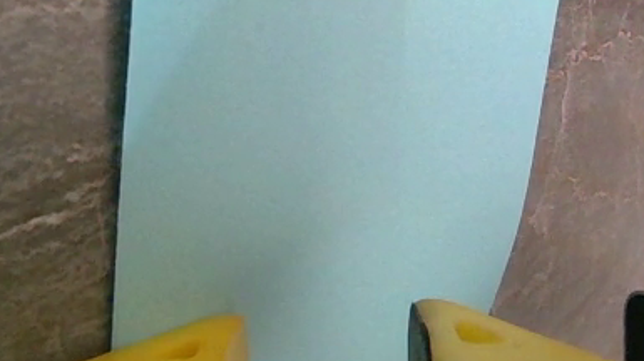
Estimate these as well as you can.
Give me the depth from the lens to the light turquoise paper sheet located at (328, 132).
around 10.0 centimetres
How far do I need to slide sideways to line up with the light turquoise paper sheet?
0.1 centimetres left
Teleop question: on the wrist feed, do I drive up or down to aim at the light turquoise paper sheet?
up
